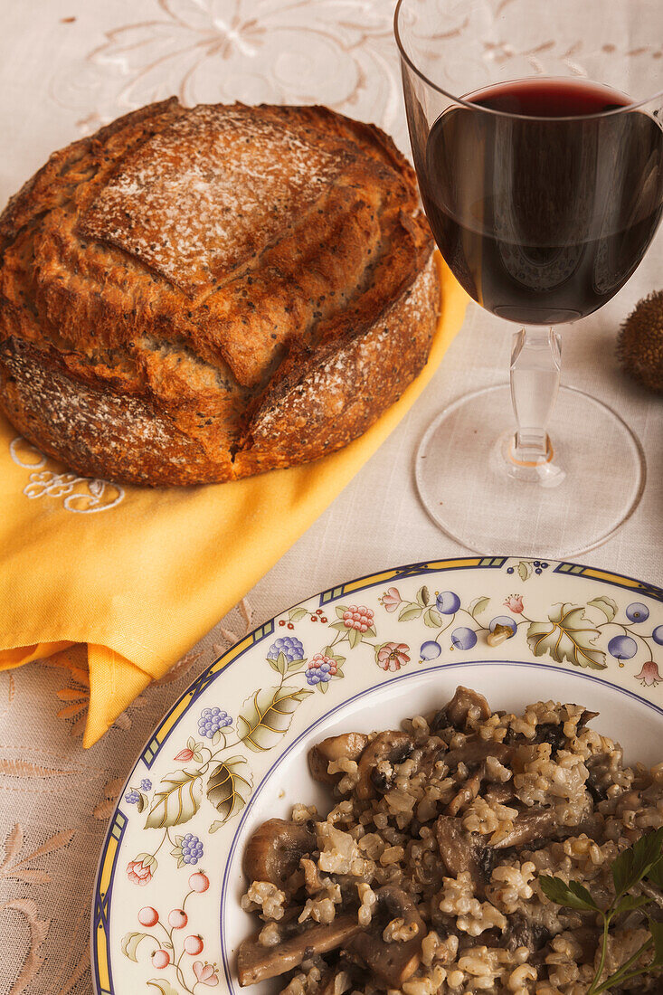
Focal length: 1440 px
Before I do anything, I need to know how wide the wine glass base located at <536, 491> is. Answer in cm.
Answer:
About 7.4 cm.
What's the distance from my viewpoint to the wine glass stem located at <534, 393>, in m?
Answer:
Roughly 0.457 m.
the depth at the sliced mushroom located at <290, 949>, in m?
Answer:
About 0.351 m.
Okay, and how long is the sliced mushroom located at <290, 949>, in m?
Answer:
Somewhere around 0.032 m.
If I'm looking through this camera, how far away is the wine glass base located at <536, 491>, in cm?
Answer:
Roughly 46.2 cm.
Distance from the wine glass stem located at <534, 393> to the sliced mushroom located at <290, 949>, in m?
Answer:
Approximately 0.193 m.
